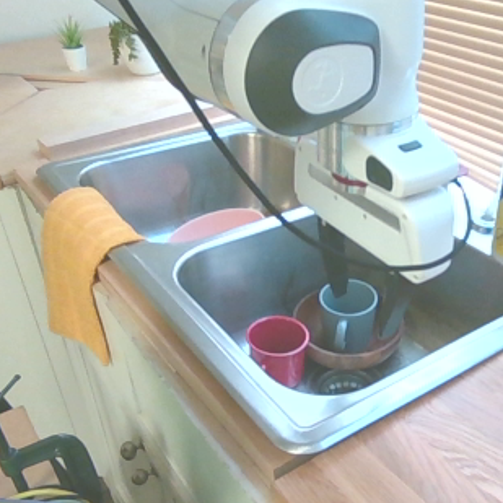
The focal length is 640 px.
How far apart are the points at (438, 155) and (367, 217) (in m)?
0.089
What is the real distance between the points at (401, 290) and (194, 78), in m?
0.256
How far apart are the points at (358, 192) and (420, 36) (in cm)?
14.1
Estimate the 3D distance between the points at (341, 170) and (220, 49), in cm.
14.3
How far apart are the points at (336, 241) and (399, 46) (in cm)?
22.3
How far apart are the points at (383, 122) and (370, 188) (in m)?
0.054
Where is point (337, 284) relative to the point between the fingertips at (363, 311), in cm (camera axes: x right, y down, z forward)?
-2.7, -3.0, 1.5
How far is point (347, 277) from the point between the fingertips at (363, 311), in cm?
4.5
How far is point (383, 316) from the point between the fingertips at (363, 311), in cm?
5.2
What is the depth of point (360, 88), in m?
0.452
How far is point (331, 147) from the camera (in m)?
0.532
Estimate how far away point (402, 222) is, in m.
0.529
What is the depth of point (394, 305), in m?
0.606
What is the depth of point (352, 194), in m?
0.582
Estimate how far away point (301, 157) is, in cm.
62.9
